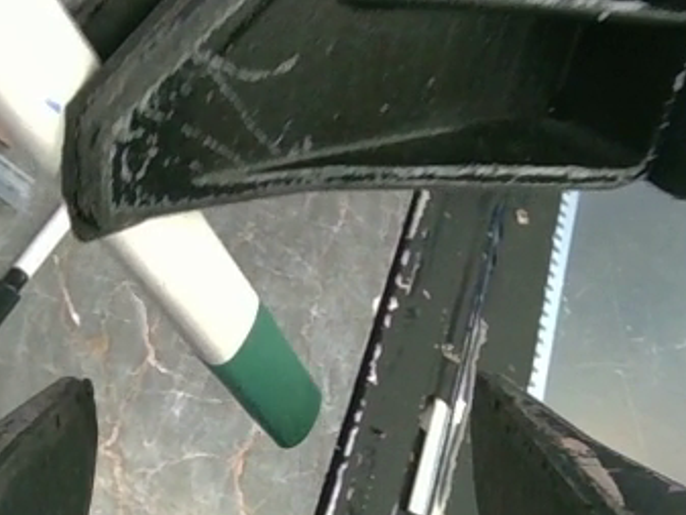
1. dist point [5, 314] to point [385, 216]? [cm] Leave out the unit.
24
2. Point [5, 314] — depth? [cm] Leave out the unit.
36
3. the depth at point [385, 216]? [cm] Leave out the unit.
53
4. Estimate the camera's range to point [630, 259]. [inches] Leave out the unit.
26
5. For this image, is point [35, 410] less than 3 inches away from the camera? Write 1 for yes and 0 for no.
0
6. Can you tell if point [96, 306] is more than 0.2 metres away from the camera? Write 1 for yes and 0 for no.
1
